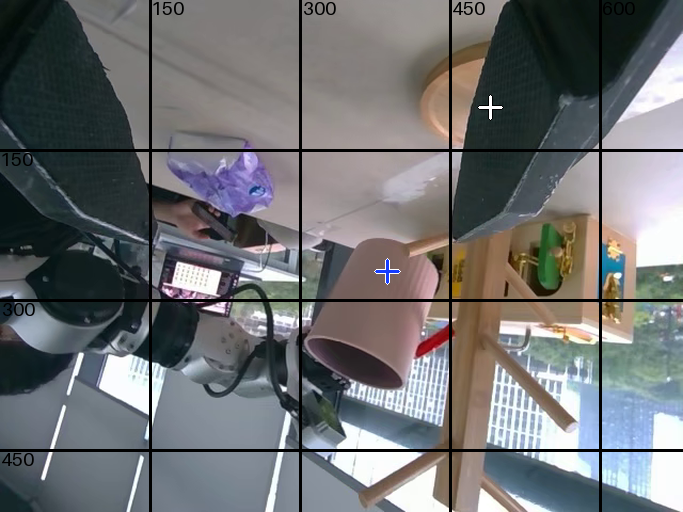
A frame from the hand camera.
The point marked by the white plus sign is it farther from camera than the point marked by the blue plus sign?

no

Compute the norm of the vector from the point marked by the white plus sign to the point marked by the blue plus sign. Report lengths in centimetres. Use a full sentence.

distance from the point marked by the white plus sign to the point marked by the blue plus sign is roughly 24 centimetres

